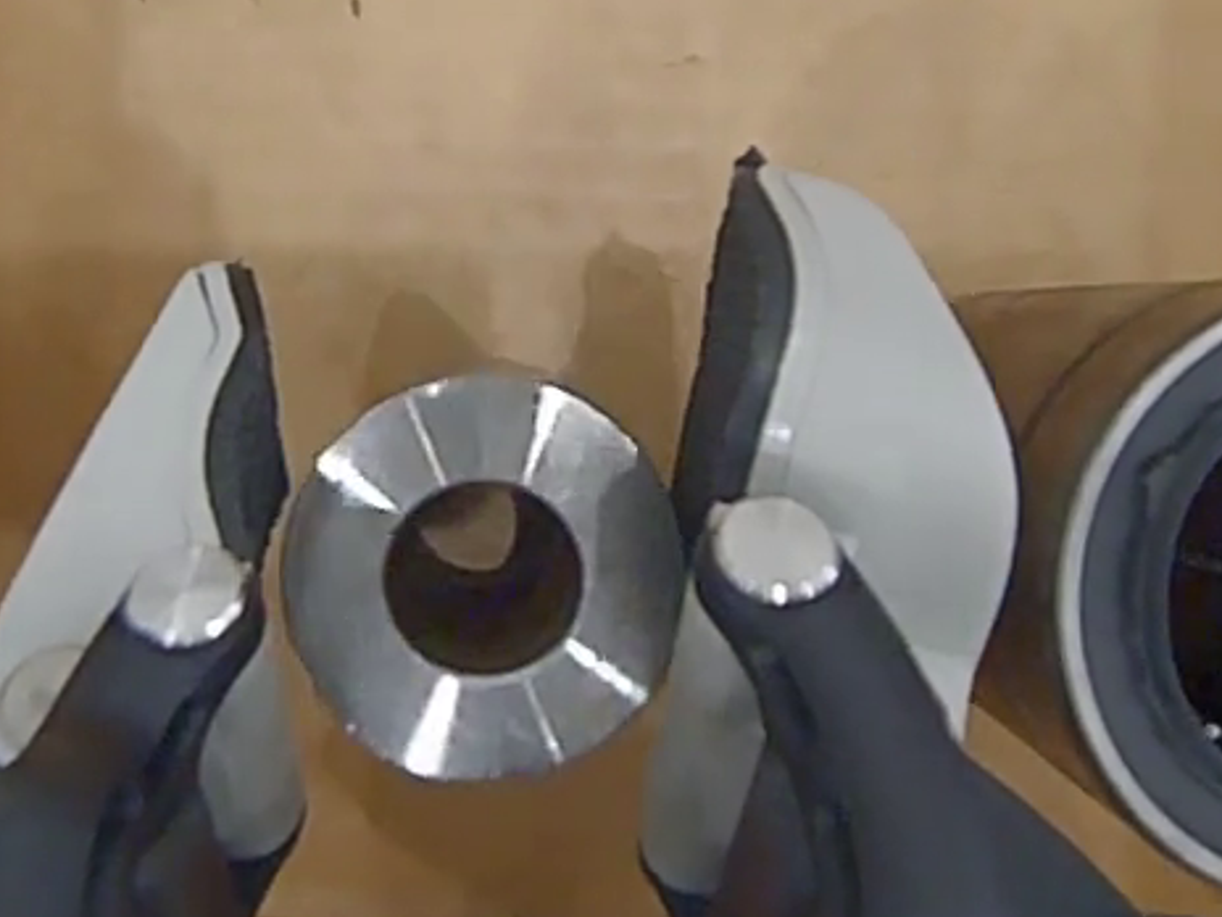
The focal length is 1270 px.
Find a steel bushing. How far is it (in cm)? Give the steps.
Location: (575, 488)
Endpoints: (383, 403), (582, 757)
Size in the image = sqrt((582 - 383)^2 + (757 - 403)^2) = 406 px
Actual size: about 3.7 cm
Distance from the camera = focal length * actual size / size in the image = 1270 * 3.7 / 406 = 11.6 cm
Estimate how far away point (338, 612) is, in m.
0.115
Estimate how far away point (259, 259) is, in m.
0.167
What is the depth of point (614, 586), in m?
0.115
